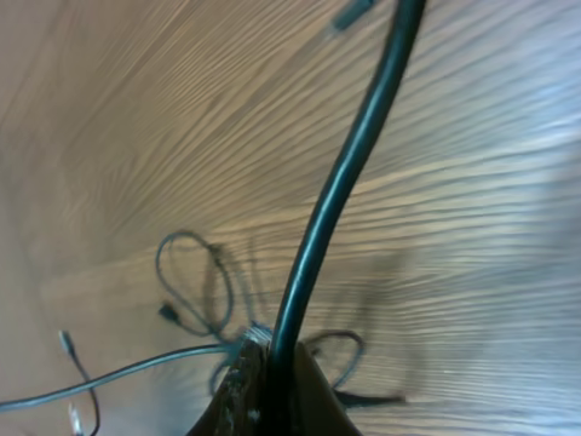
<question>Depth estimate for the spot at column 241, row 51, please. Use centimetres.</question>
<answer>About 33.8 cm</answer>
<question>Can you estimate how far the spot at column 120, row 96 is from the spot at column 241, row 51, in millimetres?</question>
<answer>About 233 mm</answer>
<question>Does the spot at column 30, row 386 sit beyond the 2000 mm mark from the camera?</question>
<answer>No</answer>
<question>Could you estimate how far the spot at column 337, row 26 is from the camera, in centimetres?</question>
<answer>About 27.3 cm</answer>
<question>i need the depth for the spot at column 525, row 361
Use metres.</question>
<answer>About 0.236 m</answer>
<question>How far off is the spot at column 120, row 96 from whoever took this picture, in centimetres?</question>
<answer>About 49.2 cm</answer>
